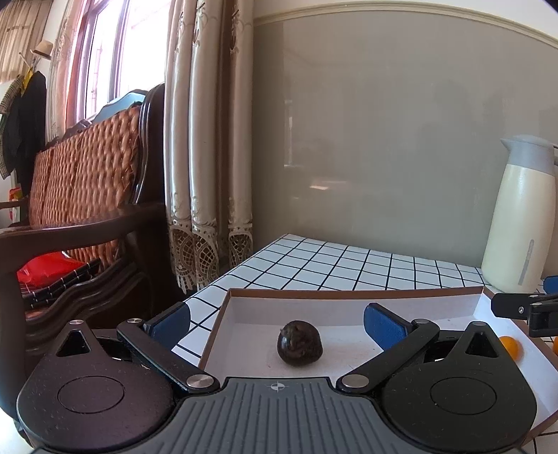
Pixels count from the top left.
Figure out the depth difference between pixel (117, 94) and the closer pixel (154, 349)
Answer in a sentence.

The gap is 96.9 centimetres.

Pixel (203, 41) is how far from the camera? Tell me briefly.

About 45.5 centimetres.

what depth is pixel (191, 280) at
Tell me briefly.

About 60.1 centimetres from the camera.

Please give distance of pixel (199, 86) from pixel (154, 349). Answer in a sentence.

It's about 54.5 centimetres.

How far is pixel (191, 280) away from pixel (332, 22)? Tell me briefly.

70.2 centimetres or so.

